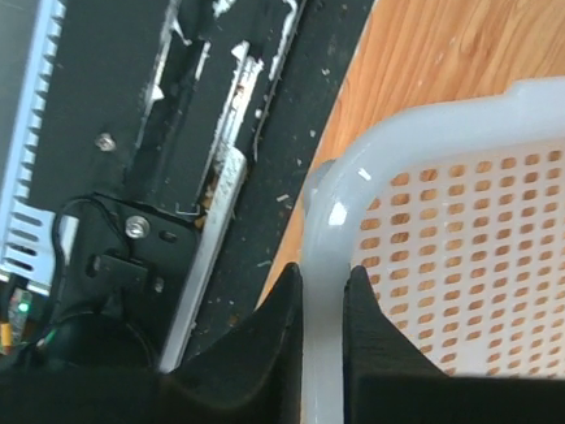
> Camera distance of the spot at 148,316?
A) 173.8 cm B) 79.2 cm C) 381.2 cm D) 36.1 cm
D) 36.1 cm
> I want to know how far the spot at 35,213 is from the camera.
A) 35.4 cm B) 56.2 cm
A) 35.4 cm
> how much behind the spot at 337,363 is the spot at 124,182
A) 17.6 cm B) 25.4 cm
B) 25.4 cm
